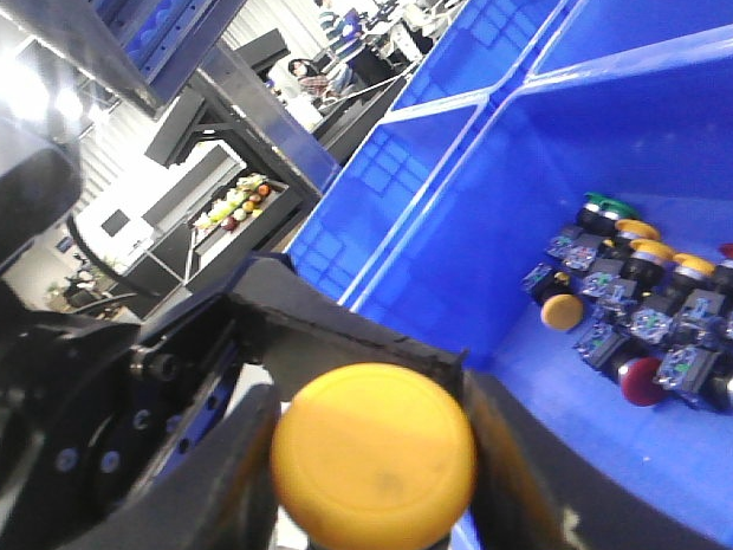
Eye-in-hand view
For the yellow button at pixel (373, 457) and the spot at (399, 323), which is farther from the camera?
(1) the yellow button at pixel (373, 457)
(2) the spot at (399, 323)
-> (2) the spot at (399, 323)
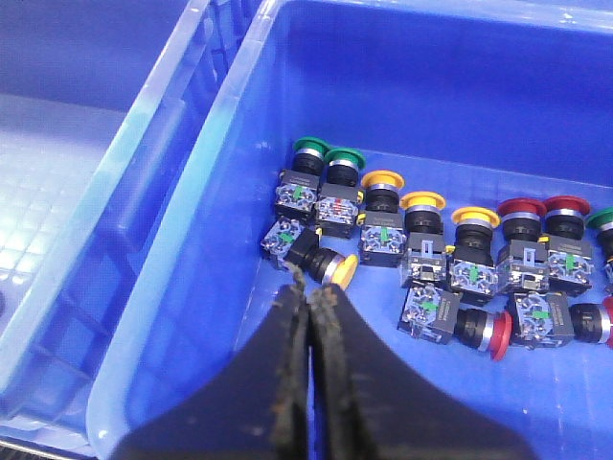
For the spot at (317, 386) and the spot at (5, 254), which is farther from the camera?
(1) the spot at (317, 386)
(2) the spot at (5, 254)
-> (2) the spot at (5, 254)
